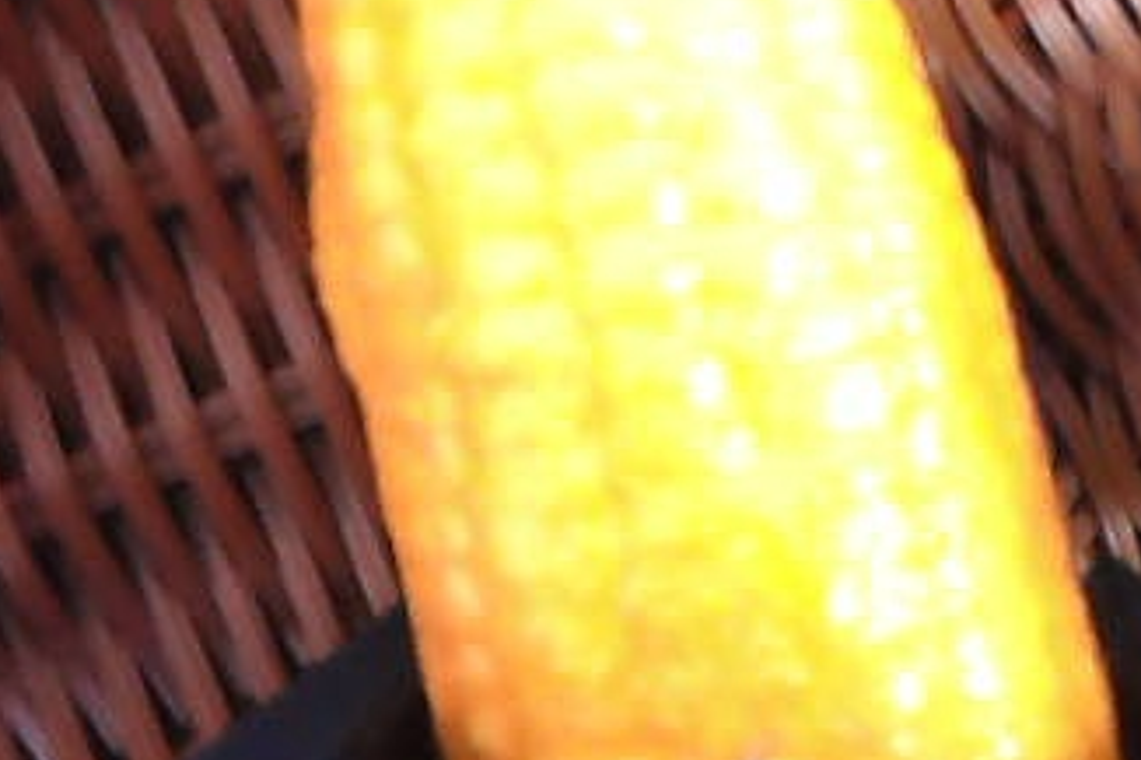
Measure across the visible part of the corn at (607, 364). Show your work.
Actual span: about 3.8 cm
Endpoints: (370, 420), (994, 275)
Span in the image = sqrt((994 - 370)^2 + (420 - 275)^2) = 641 px
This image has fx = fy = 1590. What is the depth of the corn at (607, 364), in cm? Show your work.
Depth = focal length * actual span / span in the image = 1590 * 3.8 / 641 = 9.4 cm
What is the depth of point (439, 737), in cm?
9.6
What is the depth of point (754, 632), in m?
0.086
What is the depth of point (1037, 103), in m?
0.135
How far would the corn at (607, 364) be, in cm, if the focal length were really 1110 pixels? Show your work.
Depth = focal length * actual span / span in the image = 1110 * 3.8 / 641 = 6.6 cm
